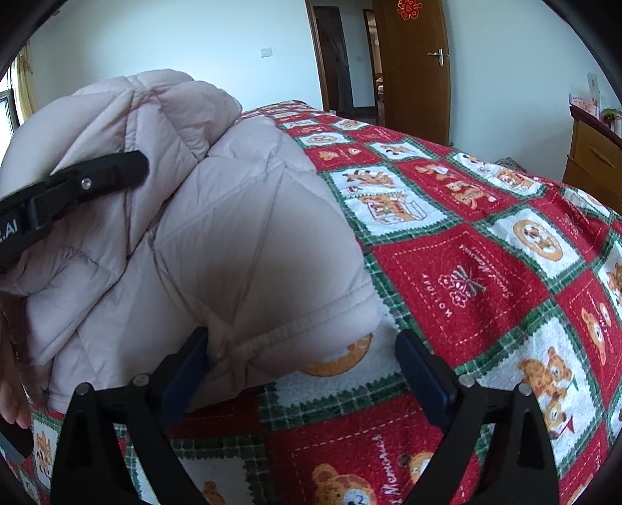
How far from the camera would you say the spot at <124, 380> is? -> I'd estimate 0.085 m.
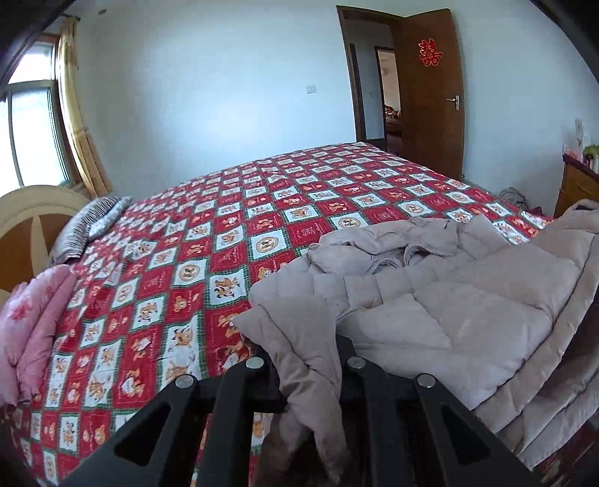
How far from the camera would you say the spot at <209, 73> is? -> I'd estimate 1.459 m.
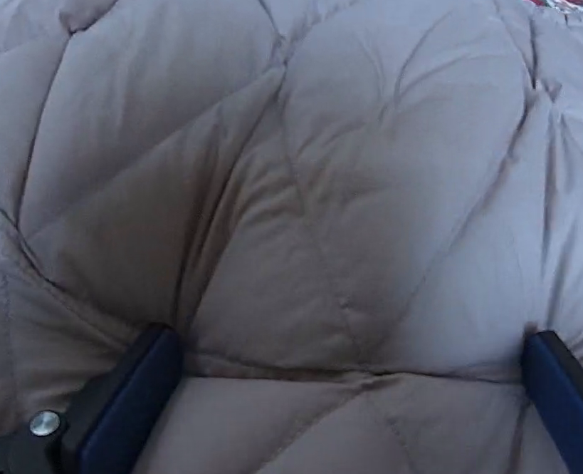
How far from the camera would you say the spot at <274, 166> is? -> I'd estimate 0.108 m.
